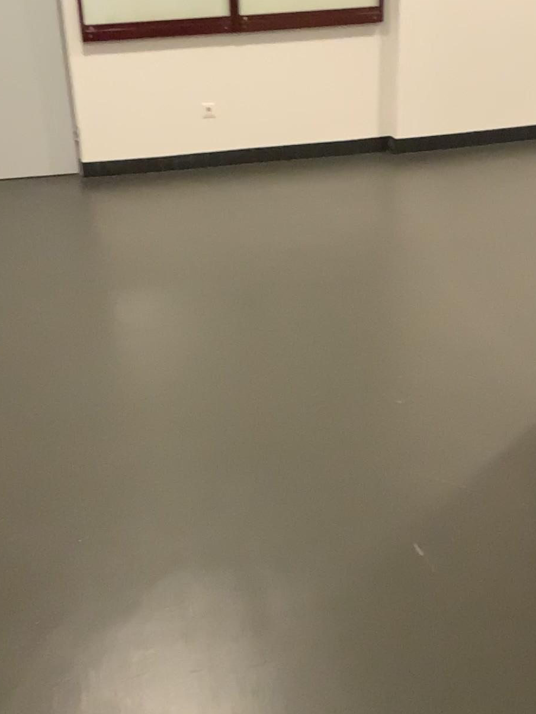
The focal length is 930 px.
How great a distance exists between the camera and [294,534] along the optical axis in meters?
2.35

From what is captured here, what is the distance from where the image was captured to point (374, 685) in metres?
1.87

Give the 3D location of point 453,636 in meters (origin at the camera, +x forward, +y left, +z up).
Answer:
(1.99, -0.39, -0.59)

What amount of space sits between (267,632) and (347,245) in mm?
2643

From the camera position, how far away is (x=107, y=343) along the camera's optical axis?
3.48 meters

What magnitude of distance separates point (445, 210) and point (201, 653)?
11.1ft

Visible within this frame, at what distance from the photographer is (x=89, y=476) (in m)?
2.62

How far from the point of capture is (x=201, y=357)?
333 cm

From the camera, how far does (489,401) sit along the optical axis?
116 inches

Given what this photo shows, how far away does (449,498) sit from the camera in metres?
2.46

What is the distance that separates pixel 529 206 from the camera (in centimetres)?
489

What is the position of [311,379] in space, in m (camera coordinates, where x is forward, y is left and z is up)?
(3.12, -0.15, -0.07)

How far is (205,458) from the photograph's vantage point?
106 inches

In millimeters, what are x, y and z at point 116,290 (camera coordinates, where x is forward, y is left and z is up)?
(4004, 652, 286)
